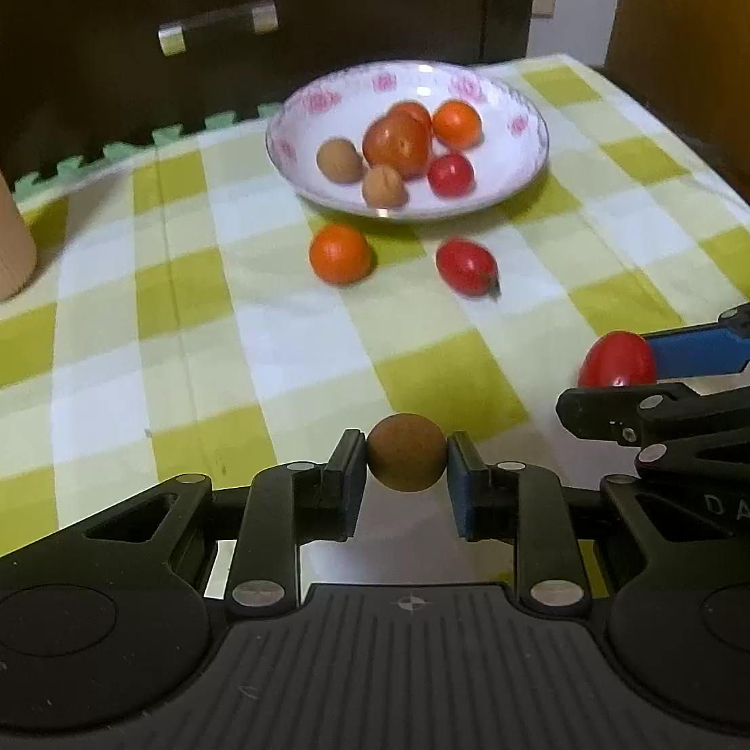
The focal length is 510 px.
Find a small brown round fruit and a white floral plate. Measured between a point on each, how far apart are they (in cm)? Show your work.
Small brown round fruit: at (406, 445), depth ≈ 14.3 cm
White floral plate: at (338, 106), depth ≈ 35.0 cm
Gap in the image plane ≈ 20.6 cm
Depth gap = 35.0 - 14.3 = 20.7 cm
Straight-line distance = √(gap in the image plane² + depth gap²) = √(20.6² + 20.7²) = 29.2 cm
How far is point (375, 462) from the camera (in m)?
0.14
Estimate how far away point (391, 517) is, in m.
0.20
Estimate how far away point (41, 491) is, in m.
0.19
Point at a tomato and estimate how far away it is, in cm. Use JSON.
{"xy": [620, 360], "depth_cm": 16.9}
